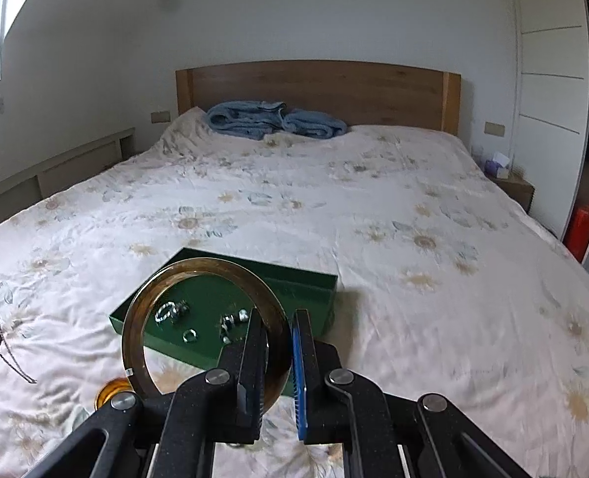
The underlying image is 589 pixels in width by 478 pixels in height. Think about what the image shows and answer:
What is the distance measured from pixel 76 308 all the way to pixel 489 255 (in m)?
0.854

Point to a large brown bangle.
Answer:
(153, 296)

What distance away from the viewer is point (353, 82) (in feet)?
5.395

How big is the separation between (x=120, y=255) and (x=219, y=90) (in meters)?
1.568

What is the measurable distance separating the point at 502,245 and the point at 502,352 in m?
0.380

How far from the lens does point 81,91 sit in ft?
4.554

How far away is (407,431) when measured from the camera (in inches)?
2.49

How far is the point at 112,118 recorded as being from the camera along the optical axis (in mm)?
1761

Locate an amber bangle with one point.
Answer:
(114, 392)

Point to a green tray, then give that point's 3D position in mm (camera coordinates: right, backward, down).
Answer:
(312, 291), at (30, -505, 88)

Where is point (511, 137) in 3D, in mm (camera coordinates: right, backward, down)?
(1545, -1665, -706)

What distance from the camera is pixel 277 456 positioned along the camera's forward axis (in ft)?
0.845

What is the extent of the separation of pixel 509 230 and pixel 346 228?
1.622 feet

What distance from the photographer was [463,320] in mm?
423

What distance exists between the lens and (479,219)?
0.765 m

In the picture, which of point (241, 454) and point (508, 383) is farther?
point (508, 383)

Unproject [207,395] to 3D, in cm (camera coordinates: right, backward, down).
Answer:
(-2.2, -6.9, 4.1)

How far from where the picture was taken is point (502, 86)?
1.513 meters

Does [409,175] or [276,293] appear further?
[409,175]

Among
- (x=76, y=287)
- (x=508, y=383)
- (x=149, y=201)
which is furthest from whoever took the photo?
(x=149, y=201)
